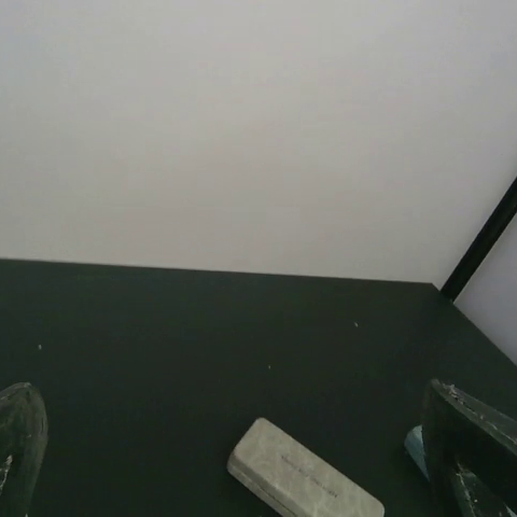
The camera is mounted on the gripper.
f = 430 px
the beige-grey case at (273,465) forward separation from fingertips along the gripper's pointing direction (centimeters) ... 23
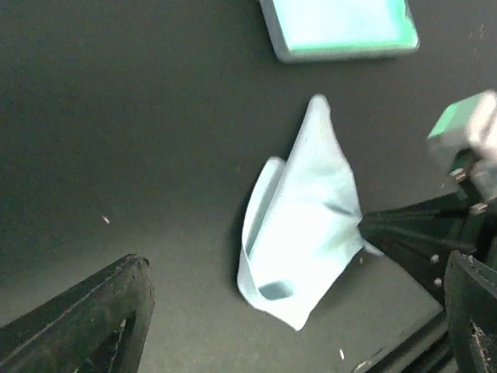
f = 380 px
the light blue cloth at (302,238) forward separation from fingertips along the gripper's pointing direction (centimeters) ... 12
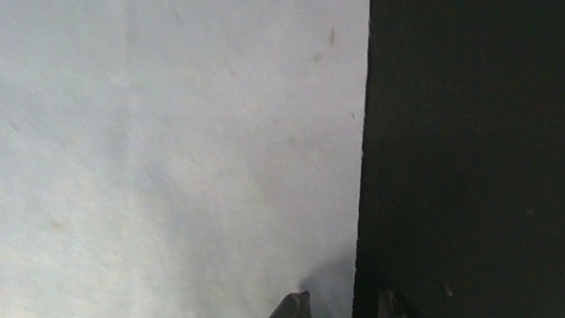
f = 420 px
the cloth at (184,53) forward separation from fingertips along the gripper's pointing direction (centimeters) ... 2
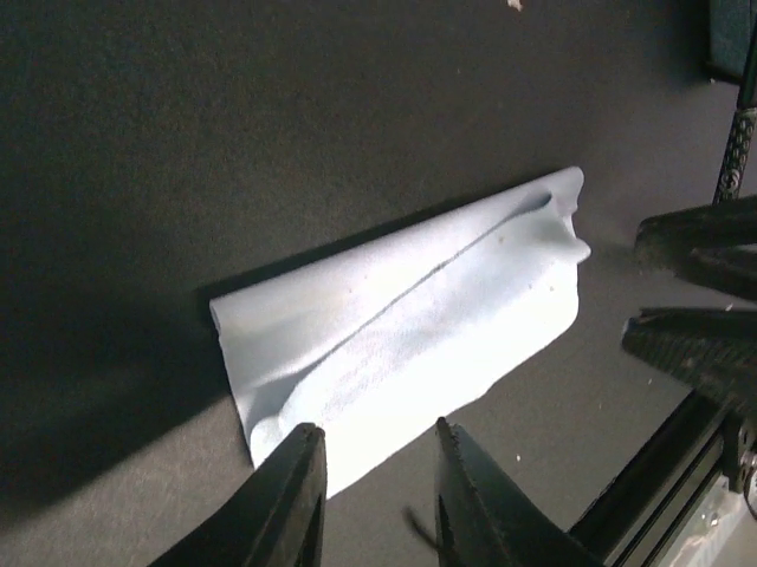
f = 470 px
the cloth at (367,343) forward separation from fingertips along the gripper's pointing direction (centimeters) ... 4
